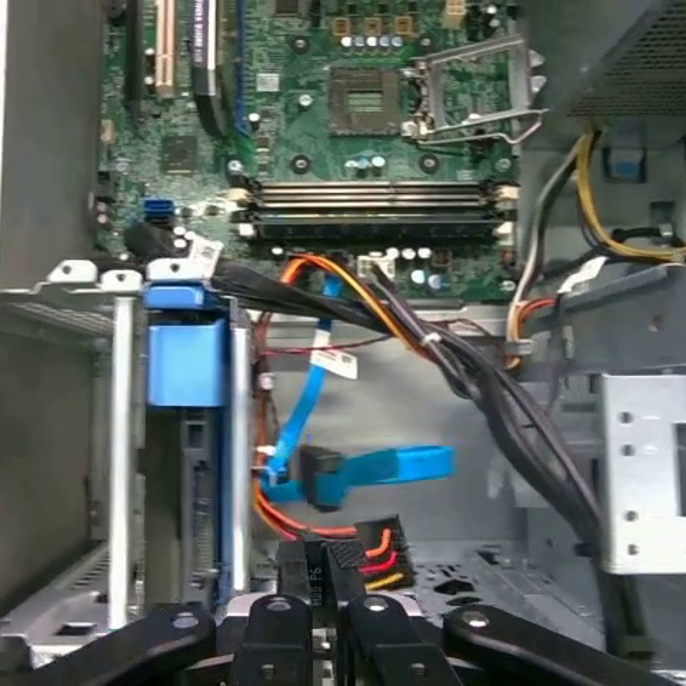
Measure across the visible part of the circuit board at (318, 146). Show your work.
Real size ≈ 24.1 cm
Edges: (100, 141), (511, 152)
Size in pixels = √((511 - 100)² + (152 - 141)²) = 411 px
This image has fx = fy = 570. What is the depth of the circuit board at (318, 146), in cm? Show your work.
Distance = focal length · real size / size in pixels = 570 · 24.1 / 411 = 33.4 cm
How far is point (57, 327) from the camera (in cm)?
28.3
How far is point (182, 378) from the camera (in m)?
0.182
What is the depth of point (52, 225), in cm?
26.3
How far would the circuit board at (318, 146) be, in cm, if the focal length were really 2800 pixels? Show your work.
Distance = focal length · real size / size in pixels = 2800 · 24.1 / 411 = 164.2 cm
